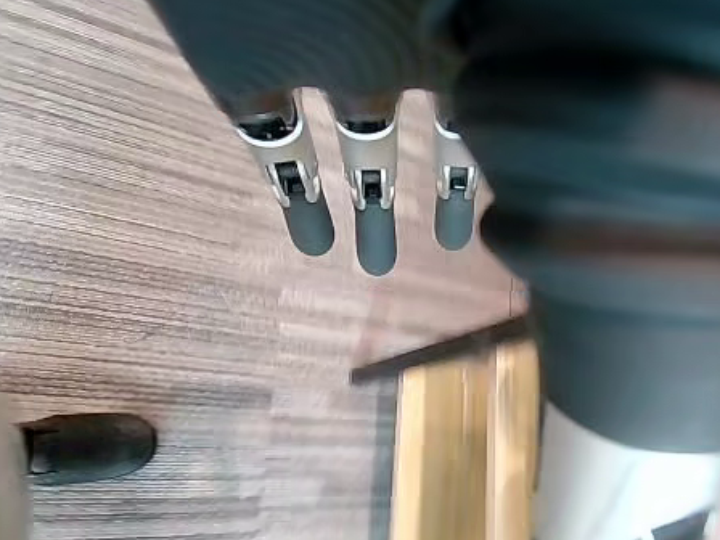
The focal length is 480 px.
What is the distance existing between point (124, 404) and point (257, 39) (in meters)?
0.529

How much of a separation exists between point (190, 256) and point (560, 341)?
56.6cm

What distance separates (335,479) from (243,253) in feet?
0.990

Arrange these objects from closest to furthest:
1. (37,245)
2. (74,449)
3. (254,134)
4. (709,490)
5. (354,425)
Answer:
1. (709,490)
2. (254,134)
3. (74,449)
4. (37,245)
5. (354,425)

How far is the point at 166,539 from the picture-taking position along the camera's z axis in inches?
19.53

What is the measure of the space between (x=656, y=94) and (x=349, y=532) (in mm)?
627

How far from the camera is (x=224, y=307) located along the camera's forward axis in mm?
587

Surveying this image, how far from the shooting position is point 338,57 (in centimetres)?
7.5

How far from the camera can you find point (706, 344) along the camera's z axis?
0.184 feet

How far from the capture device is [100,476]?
1.515 ft

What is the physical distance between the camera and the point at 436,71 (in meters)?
0.073

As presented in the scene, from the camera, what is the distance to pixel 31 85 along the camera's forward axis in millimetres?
573

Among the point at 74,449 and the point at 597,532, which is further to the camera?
the point at 74,449

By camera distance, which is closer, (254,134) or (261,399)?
(254,134)

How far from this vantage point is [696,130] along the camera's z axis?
50 mm

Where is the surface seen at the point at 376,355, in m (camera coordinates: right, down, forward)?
(0.023, 0.118, 0.654)

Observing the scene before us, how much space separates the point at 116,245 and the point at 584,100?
58.1cm

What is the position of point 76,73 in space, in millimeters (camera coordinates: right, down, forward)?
(-307, -211, 597)

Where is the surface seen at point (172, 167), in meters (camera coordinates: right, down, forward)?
(-0.215, -0.115, 0.610)

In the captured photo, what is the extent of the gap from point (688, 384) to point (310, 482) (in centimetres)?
57.5

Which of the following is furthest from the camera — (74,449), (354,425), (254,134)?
(354,425)

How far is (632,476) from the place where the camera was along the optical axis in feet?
0.224

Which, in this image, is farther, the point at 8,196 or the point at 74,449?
the point at 8,196
